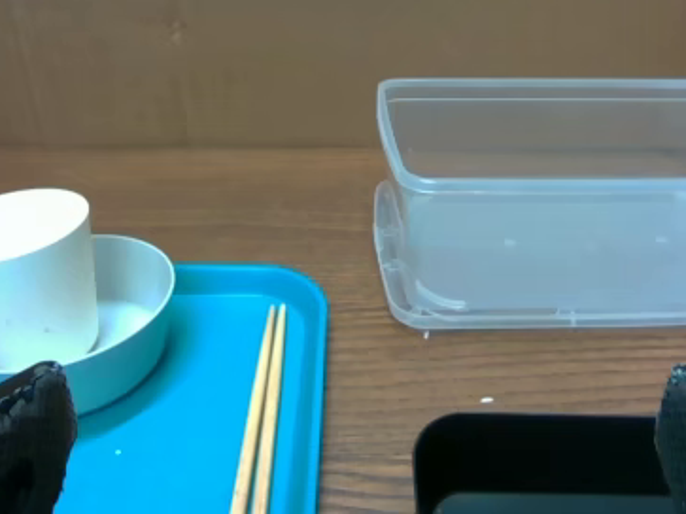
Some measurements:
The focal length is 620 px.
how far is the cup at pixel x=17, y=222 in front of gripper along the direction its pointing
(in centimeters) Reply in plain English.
Ignoring sideways offset, the cup at pixel x=17, y=222 is ahead of the fingertips along the approach axis by 22.1cm.
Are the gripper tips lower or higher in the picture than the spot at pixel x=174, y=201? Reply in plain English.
In the picture, the gripper tips appear lower than the spot at pixel x=174, y=201.
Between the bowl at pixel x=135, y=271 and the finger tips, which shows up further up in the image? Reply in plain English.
The bowl at pixel x=135, y=271 is further up in the image.
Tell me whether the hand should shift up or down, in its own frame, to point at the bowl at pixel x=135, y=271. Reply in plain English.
In the gripper's own frame, the vertical direction toward the bowl at pixel x=135, y=271 is down.
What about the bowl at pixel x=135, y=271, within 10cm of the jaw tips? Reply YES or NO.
NO
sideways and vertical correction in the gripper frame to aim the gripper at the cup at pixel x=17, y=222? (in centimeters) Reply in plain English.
The alignment correction needed for the cup at pixel x=17, y=222 in gripper coordinates is 19.2cm to the left and 9.4cm down.
